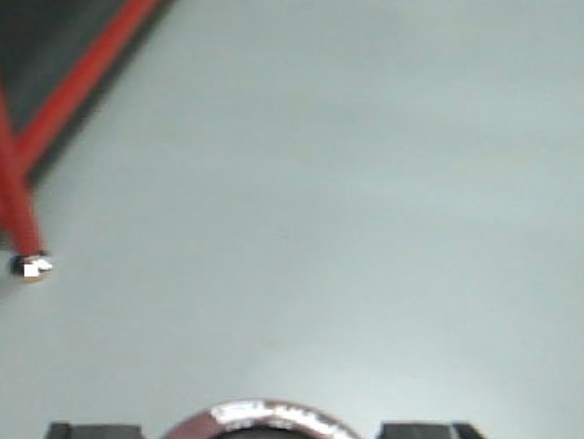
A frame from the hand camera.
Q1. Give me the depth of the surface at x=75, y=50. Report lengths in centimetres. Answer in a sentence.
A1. The camera sees the surface at x=75, y=50 at a depth of 212.3 centimetres.

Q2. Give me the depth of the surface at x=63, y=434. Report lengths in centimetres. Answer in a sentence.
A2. The camera sees the surface at x=63, y=434 at a depth of 13.0 centimetres.

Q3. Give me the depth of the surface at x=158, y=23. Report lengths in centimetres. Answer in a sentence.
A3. The camera sees the surface at x=158, y=23 at a depth of 224.1 centimetres.

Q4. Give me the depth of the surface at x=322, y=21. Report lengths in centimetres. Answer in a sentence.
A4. The camera sees the surface at x=322, y=21 at a depth of 227.0 centimetres.

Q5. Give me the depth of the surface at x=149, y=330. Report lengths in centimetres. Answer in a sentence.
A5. The camera sees the surface at x=149, y=330 at a depth of 147.3 centimetres.

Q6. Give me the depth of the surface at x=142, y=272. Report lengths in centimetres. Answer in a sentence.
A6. The camera sees the surface at x=142, y=272 at a depth of 157.6 centimetres.

